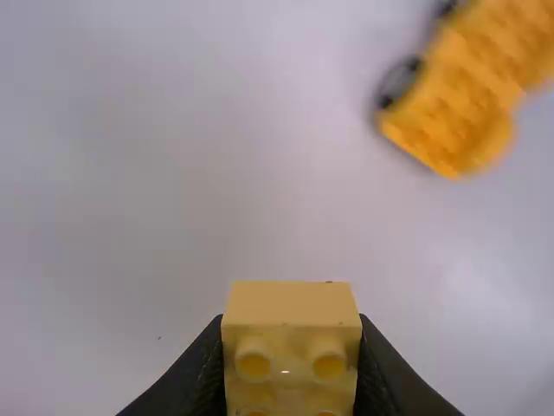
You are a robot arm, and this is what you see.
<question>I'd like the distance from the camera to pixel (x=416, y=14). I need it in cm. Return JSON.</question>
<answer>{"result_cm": 16.2}</answer>
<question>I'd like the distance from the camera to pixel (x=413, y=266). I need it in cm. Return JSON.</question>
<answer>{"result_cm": 20.6}</answer>
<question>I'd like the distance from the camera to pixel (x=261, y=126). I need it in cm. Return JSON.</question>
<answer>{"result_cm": 17.2}</answer>
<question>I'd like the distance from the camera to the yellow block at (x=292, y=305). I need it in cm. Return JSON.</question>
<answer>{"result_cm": 8.4}</answer>
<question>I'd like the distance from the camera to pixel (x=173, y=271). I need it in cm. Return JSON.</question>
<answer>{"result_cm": 19.3}</answer>
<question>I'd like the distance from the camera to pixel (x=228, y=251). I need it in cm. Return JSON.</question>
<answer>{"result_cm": 19.2}</answer>
